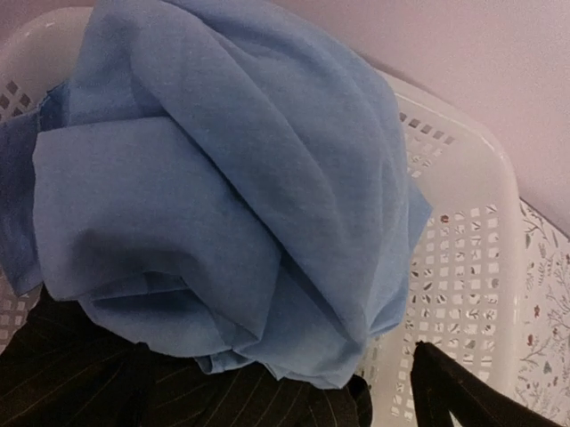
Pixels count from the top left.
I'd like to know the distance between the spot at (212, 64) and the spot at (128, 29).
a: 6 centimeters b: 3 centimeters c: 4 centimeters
c
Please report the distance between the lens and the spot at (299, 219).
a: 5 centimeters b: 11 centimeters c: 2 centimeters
b
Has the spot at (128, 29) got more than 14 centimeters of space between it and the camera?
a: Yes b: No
b
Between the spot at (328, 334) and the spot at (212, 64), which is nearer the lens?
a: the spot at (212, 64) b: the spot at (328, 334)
a
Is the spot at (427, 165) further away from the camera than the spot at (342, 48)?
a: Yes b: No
a
